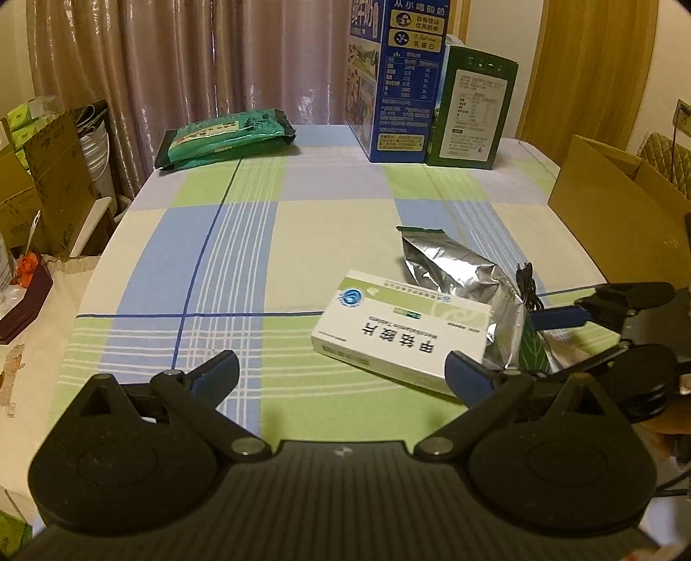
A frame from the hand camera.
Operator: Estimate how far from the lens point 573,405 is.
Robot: 6.7 centimeters
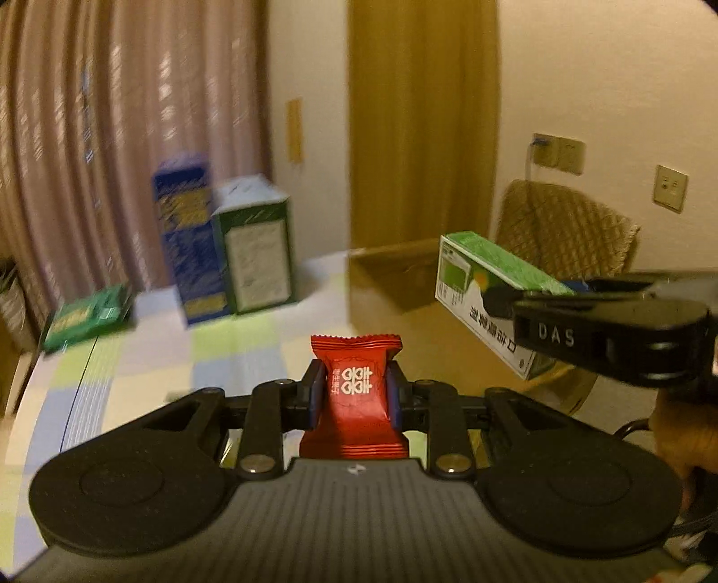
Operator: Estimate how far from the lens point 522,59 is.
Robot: 71.8 centimeters
